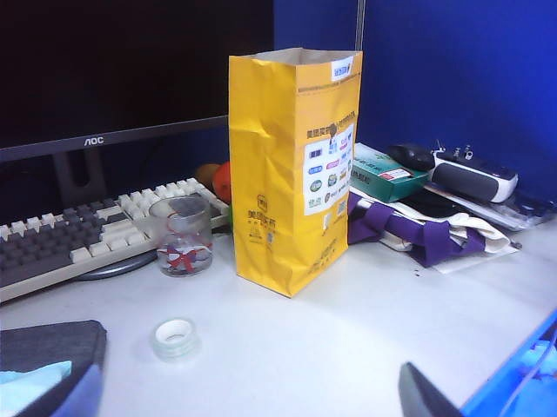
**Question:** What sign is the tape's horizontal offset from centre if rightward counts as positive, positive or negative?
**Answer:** negative

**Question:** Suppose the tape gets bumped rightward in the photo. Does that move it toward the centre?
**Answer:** yes

